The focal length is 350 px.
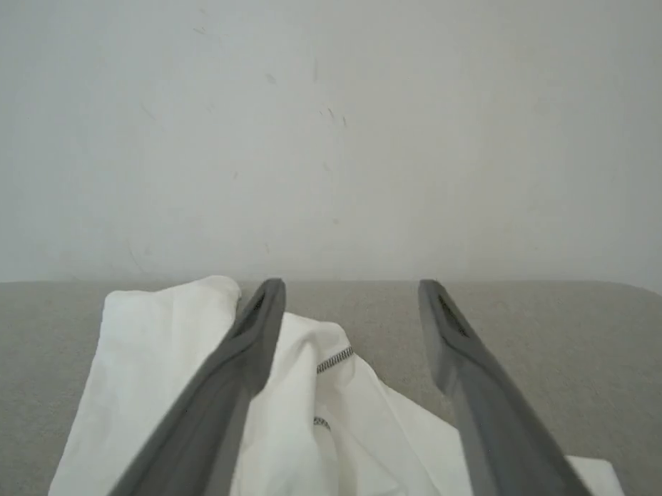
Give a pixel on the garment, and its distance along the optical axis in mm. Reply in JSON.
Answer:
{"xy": [149, 344], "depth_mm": 344}

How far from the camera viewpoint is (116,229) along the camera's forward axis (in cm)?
64.2

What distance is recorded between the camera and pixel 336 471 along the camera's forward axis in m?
0.211

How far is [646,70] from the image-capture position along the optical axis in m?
0.388

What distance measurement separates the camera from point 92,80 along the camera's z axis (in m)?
0.522

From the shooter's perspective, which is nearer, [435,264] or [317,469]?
[317,469]

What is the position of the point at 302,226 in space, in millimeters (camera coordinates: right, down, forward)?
(-46, -34, 572)

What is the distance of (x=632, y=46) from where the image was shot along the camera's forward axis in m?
0.380

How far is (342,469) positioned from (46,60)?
666 mm

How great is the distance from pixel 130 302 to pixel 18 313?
0.596ft

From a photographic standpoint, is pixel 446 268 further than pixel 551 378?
Yes

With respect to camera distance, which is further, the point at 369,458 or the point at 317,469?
the point at 369,458

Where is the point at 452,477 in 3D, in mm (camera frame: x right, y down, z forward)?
(75, 142, 213)

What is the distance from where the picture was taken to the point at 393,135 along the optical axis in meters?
0.479

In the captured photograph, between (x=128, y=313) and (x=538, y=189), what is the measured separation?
0.539m

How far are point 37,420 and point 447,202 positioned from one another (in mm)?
506

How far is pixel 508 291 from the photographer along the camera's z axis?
41.1cm

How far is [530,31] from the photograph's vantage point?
395mm
